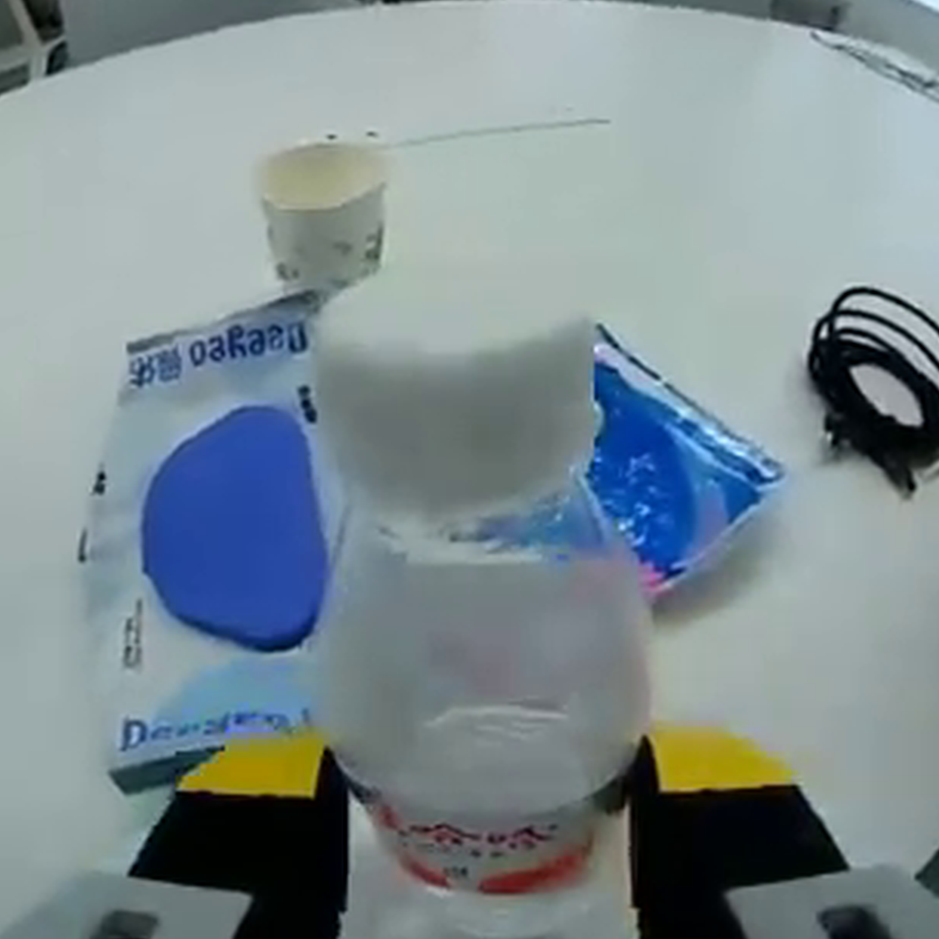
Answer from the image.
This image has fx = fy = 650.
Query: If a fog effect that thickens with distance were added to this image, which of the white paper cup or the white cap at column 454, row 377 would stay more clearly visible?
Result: the white cap
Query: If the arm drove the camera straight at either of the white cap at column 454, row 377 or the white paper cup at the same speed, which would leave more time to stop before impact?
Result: the white paper cup
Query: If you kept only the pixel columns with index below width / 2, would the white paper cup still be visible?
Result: yes
